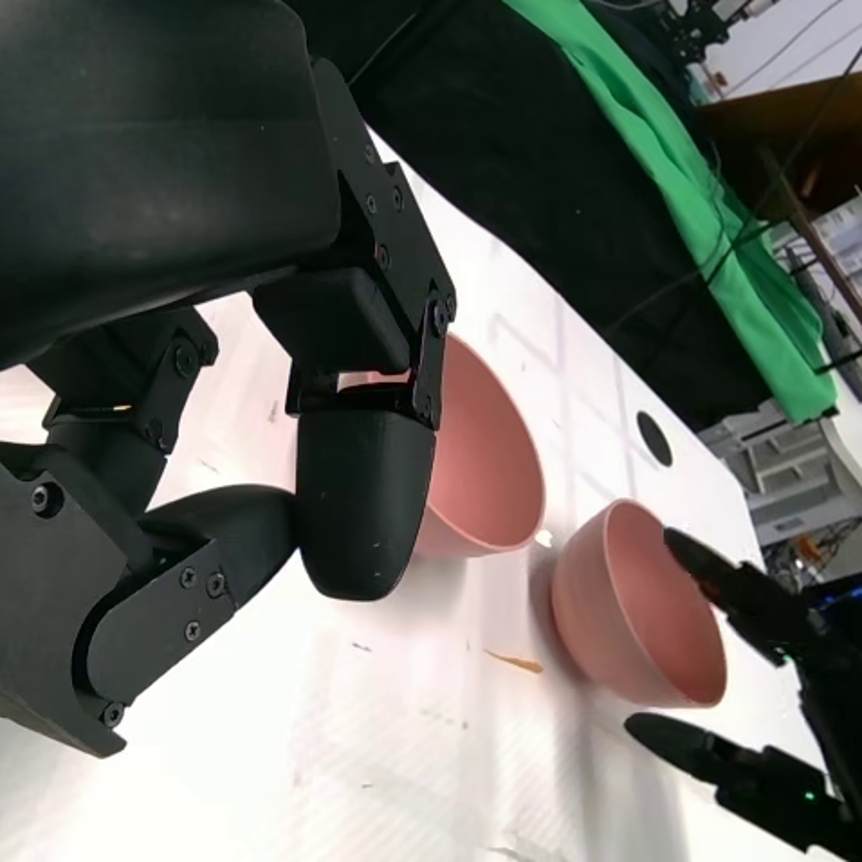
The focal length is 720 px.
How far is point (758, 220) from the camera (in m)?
1.007
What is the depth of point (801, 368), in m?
0.956
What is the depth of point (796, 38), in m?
1.354
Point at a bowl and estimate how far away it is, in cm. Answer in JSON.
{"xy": [630, 650], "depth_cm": 34.5}
